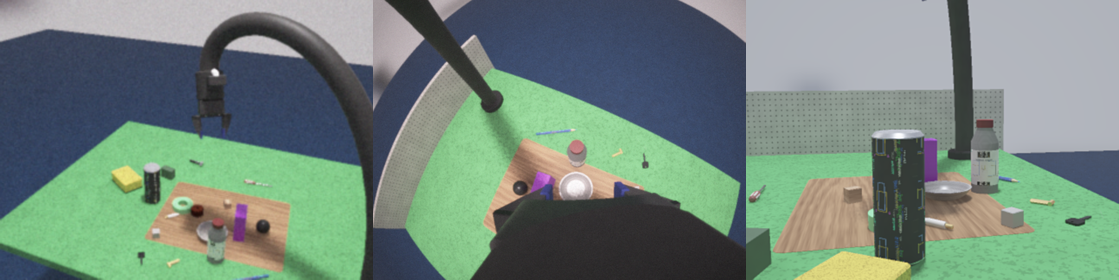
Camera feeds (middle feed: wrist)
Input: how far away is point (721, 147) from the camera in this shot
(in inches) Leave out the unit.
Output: 37.1
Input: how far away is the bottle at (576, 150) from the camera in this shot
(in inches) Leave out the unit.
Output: 13.4
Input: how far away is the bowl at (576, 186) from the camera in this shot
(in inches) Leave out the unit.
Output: 17.0
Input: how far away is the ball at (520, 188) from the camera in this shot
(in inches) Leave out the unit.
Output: 16.1
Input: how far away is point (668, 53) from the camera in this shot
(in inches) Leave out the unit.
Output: 53.0
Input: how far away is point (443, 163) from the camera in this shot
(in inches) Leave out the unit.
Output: 20.1
